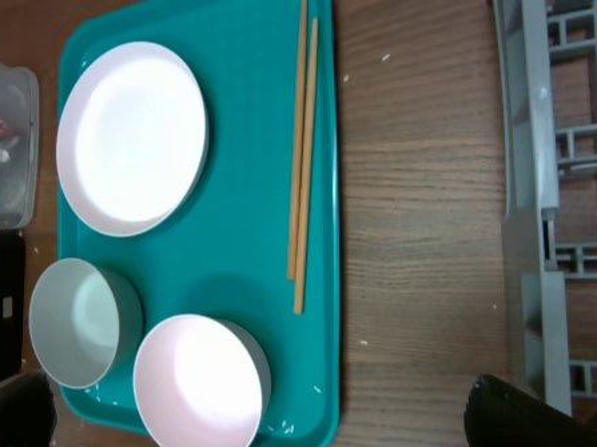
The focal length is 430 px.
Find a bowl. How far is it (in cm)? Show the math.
Position in the image: (84, 300)
Edges: (86, 262), (86, 386)
Size in pixels = 386 - 262 = 124 px
Physical size: about 11.8 cm
Distance = focal length * physical size / size in pixels = 430 * 11.8 / 124 = 40.9 cm
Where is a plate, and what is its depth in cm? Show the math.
Position in the image: (132, 135)
Edges: (131, 43), (131, 235)
Size in pixels = 235 - 43 = 192 px
Physical size: about 18.4 cm
Distance = focal length * physical size / size in pixels = 430 * 18.4 / 192 = 41.2 cm
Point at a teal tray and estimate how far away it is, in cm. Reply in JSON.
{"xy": [203, 266], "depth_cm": 39.4}
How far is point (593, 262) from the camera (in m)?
0.266
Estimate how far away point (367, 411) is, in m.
0.330
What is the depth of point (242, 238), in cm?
37.9
